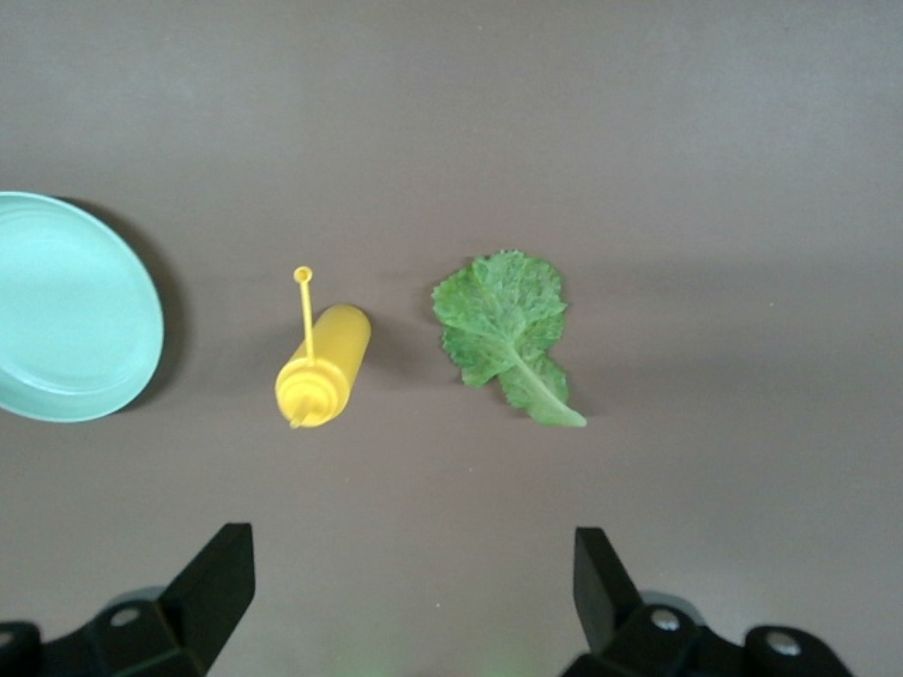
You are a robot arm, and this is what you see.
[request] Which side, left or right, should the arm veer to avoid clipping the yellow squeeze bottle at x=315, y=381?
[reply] Right.
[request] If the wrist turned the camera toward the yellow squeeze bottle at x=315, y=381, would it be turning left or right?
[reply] Left.
